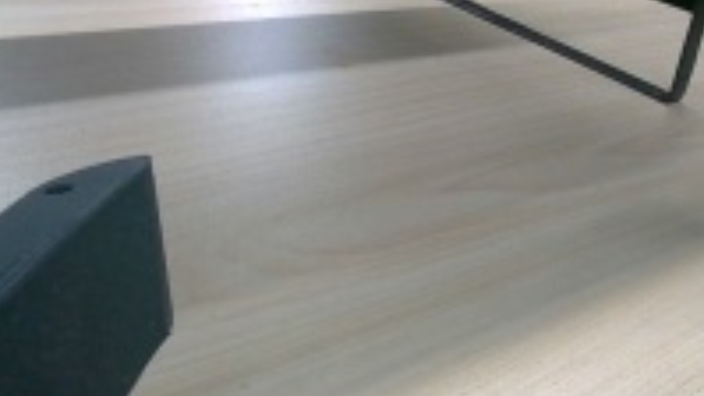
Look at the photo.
[INFO] point (504, 263) depth from viewpoint: 27 cm
[INFO] point (688, 344) camera range: 23 cm
[INFO] sensor-to-point (486, 394) distance: 21 cm
[INFO] point (72, 51) distance from viewpoint: 41 cm
[INFO] point (681, 196) z-depth: 32 cm
[INFO] estimated depth of point (178, 37): 44 cm
[INFO] measured distance point (525, 167) to point (72, 51): 24 cm
[INFO] distance from camera to point (525, 167): 33 cm
